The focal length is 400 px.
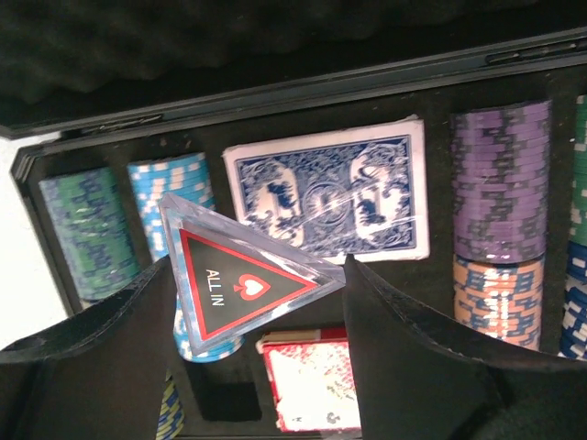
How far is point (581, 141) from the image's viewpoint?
0.578 ft

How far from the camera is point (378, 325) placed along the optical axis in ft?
0.338

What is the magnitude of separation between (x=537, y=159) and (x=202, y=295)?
0.477 ft

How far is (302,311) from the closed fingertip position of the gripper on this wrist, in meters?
0.078

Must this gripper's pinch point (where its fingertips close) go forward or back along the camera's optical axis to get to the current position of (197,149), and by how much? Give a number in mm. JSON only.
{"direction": "forward", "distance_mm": 42}

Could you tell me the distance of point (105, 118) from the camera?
0.602 ft

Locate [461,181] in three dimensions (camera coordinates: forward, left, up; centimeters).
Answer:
(18.1, -7.4, 1.7)

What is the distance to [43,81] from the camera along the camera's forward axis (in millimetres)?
182

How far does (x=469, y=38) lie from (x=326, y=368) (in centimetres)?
17.4

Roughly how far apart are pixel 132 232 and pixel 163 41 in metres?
0.098

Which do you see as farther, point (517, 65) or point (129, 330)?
point (517, 65)

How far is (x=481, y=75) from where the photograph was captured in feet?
0.562

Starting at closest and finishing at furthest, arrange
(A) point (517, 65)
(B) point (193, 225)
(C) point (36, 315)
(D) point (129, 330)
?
1. (D) point (129, 330)
2. (B) point (193, 225)
3. (A) point (517, 65)
4. (C) point (36, 315)

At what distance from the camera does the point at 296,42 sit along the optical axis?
0.567 feet

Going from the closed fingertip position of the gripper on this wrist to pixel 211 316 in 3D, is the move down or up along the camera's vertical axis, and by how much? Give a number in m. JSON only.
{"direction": "down", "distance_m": 0.020}

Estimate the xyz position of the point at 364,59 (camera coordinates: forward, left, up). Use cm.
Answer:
(17.0, -3.0, 6.9)

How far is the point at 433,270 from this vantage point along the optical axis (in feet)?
0.669

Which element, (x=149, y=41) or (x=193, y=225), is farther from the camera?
(x=149, y=41)

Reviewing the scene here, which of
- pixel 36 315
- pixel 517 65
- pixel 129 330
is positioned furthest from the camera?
pixel 36 315

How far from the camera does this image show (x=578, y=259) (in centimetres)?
19.3

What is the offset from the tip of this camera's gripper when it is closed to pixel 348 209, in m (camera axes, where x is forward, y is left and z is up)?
(0.040, -0.038, 0.022)

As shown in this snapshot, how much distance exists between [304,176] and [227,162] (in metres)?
0.037

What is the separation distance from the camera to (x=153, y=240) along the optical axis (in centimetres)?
19.3

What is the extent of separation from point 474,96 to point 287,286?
116mm

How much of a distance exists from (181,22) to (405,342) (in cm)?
15.3

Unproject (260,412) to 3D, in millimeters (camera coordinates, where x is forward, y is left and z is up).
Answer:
(250, 21, -123)

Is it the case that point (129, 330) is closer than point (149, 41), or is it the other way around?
point (129, 330)
